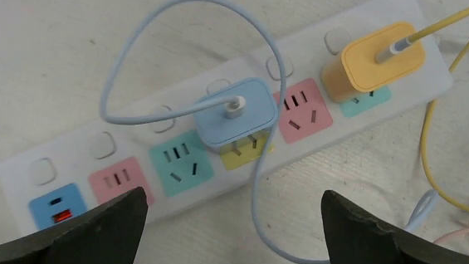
### Which side of the power strip is the midpoint between the yellow charger and the power strip, left or right?
right

### To pass between the yellow charger and the power strip without going around either, which side of the yellow charger should the fingers skim past, left or right?
left

### If this photo were flipped upside down, would the power strip appear below the yellow charger?
no

